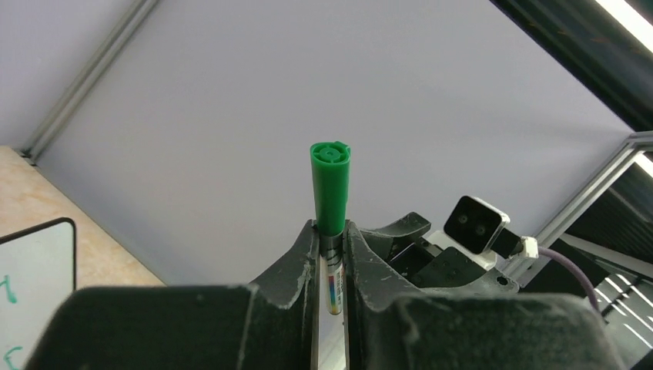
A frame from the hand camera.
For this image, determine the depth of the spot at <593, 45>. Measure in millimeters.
2237
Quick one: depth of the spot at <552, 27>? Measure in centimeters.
237.4
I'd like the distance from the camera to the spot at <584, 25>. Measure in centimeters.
217.2
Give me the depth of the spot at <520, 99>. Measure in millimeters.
723
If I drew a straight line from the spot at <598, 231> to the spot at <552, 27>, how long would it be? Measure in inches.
125.9
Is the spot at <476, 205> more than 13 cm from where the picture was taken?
yes
